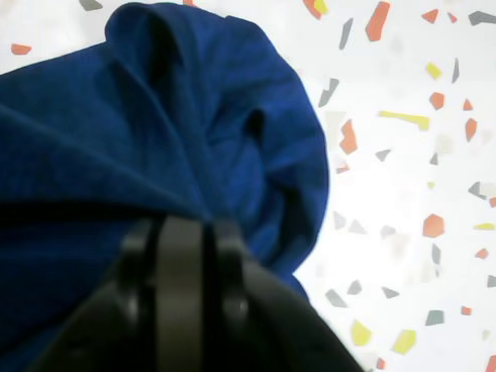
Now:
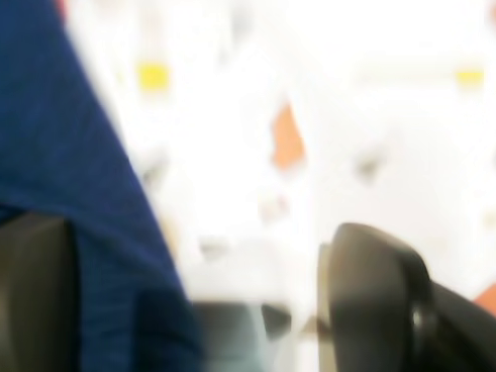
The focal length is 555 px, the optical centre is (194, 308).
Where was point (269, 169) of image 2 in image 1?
[339, 147]
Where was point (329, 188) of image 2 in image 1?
[364, 160]
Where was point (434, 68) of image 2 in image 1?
[409, 113]
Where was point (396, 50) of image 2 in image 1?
[394, 102]
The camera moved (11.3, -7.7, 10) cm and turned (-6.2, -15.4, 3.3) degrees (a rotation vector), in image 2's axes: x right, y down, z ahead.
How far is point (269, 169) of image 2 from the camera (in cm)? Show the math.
Same point in image 1: (339, 147)
Lens distortion: small
Without the rotation = (339, 147) rotated by (6.2, 15.4, -3.3) degrees = (512, 41)
Disparity in x = 512 - 269 = 243 px
Pixels from centre = 512 - 194 = 318 px
Depth = (focal length * move right - pixels from centre * move ahead) / disparity = (555 * 11.3 - 318 * 10) / 243 = (6271.5 - 3180) / 243 = 3091.5 / 243 = 12.7 cm
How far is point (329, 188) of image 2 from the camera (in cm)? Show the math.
Same point in image 1: (364, 160)
Lens distortion: small
Without the rotation = (364, 160) rotated by (6.2, 15.4, -3.3) degrees = (545, 52)
Disparity in x = 545 - 329 = 216 px
Pixels from centre = 545 - 194 = 351 px
Depth = (focal length * move right - pixels from centre * move ahead) / disparity = (555 * 11.3 - 351 * 10) / 216 = (6271.5 - 3510) / 216 = 2761.5 / 216 = 12.8 cm
